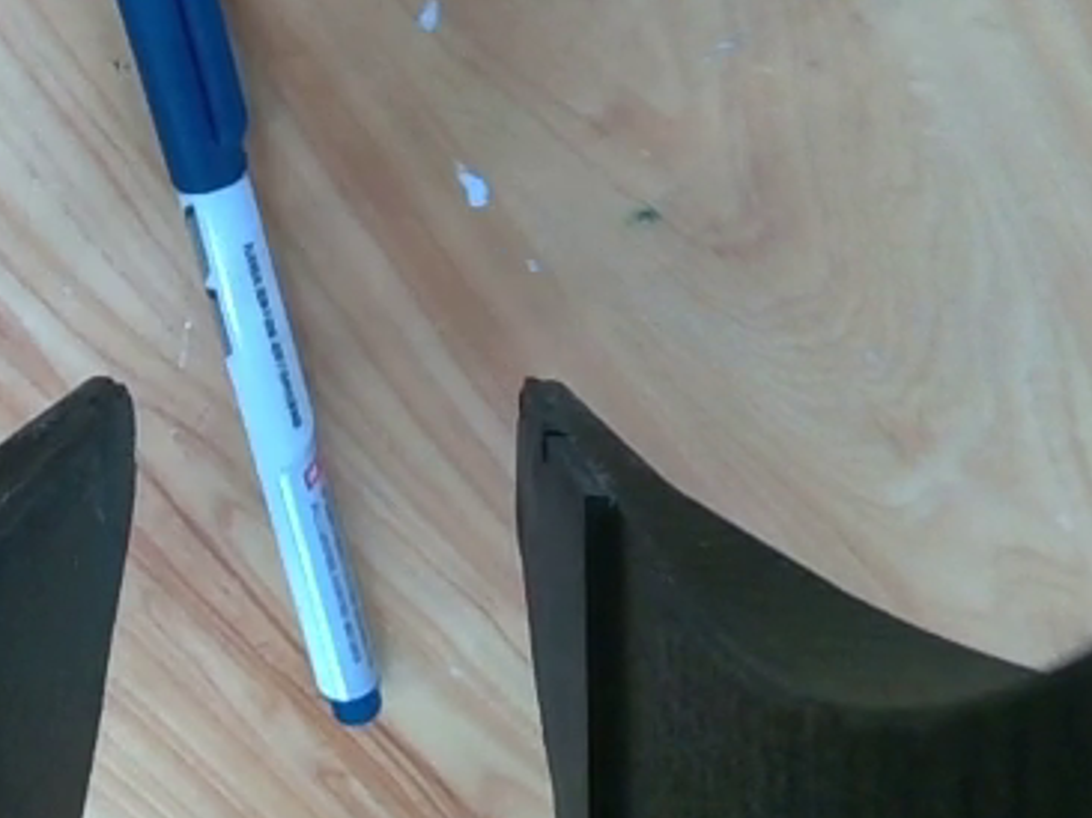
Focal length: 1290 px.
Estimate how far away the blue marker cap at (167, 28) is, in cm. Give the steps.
True size ≈ 1.2 cm
Edge pixels: (130, 40), (221, 13)
Size in the image = √((221 − 130)² + (40 − 13)²) = 95 px
Depth = focal length × true size ÷ size in the image = 1290 × 1.2 ÷ 95 = 16.3 cm
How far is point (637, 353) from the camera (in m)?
0.197
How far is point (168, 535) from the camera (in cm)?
20.8
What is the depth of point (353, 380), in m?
0.197
